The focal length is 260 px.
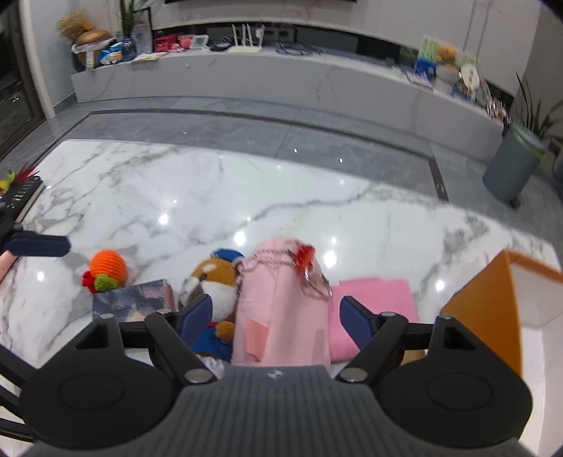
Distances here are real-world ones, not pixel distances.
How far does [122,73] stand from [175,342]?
211.6 cm

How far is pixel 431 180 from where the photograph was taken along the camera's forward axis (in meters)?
1.07

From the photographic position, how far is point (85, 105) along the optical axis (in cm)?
161.0

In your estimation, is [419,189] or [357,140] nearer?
[419,189]

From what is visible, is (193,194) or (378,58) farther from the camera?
(378,58)

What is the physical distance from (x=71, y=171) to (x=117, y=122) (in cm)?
127.8

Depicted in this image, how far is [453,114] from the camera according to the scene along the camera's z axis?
1.14 metres

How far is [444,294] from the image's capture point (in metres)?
0.26

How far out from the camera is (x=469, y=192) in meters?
1.05

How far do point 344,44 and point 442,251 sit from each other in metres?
1.56

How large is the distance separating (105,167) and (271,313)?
1.371 ft

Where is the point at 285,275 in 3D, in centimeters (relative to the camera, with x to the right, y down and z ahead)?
(0.5, 2.5, 17.4)

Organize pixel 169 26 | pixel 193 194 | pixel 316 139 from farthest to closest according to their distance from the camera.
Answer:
1. pixel 169 26
2. pixel 316 139
3. pixel 193 194

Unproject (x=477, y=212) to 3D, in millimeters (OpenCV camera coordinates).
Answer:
(933, -116, 965)

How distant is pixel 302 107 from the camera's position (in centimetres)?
141.3

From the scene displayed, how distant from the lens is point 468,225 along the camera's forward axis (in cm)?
33.7

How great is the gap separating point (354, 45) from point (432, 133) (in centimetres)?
71.9

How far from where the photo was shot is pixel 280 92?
4.501ft

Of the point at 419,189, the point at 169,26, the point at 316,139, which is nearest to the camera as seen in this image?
the point at 419,189

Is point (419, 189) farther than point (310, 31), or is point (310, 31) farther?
point (310, 31)

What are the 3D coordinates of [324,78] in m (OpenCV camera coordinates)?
(0.260, -0.871, 1.241)

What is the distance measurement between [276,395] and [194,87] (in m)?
1.79

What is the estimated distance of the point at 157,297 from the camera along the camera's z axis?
22.6cm
